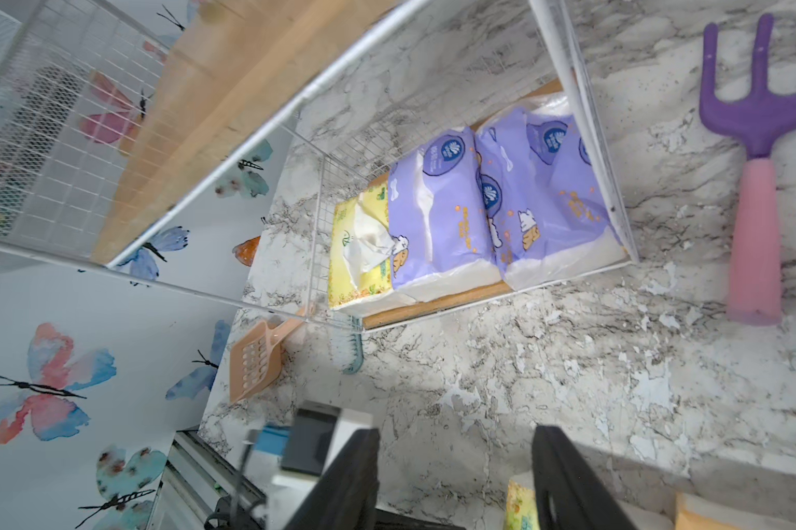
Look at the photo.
**Is there more horizontal room between the purple fork at (763, 115) and the left edge of the photo than between it and the right edge?**
yes

**If arms enter from the left and right edges of the photo and the nearer arm always does the grasp, should the left arm take the purple fork at (763, 115)?**
no

